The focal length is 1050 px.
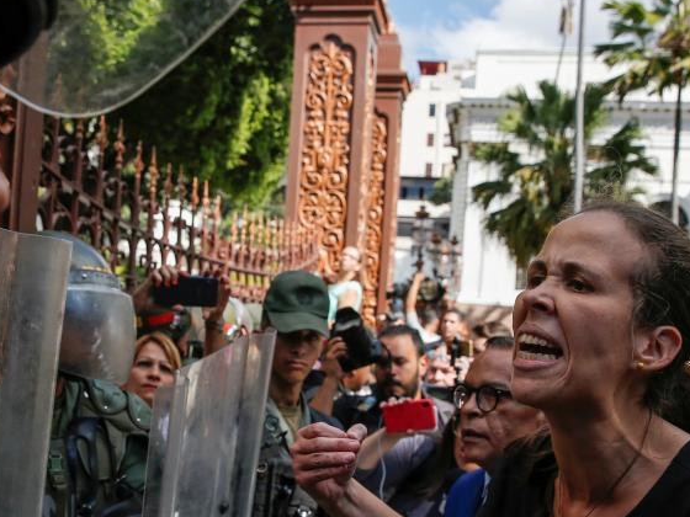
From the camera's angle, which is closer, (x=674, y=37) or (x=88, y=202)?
(x=88, y=202)

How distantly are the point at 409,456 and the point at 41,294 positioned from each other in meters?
2.79

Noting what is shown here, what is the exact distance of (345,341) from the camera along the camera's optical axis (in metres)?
5.17

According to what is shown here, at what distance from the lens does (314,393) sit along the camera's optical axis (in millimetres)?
5368

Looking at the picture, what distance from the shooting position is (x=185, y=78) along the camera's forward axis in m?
16.4

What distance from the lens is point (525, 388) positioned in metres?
2.23

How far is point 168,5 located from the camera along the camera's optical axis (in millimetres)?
1529

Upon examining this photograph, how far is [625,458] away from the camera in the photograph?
86.2 inches

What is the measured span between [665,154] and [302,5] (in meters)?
46.7

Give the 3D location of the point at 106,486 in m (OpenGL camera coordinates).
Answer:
(-0.73, -0.70, -3.13)

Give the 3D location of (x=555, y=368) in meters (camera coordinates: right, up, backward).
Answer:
(0.44, -0.23, -2.24)

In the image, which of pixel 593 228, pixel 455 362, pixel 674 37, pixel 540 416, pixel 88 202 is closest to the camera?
pixel 593 228

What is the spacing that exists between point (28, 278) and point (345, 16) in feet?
26.6

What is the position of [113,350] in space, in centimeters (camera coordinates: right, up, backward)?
(-70, -28, -313)

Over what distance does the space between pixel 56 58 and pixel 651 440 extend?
143 centimetres

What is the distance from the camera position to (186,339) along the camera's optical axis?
16.4 ft

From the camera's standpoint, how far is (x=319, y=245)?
9.51 m

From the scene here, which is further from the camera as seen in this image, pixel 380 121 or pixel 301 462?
pixel 380 121

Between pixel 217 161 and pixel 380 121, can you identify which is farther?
pixel 217 161

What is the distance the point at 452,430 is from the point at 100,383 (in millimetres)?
1593

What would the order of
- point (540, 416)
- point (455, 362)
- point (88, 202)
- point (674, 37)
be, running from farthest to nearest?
point (674, 37) > point (455, 362) > point (88, 202) > point (540, 416)

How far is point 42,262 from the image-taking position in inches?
68.1

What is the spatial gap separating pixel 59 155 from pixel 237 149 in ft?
44.7
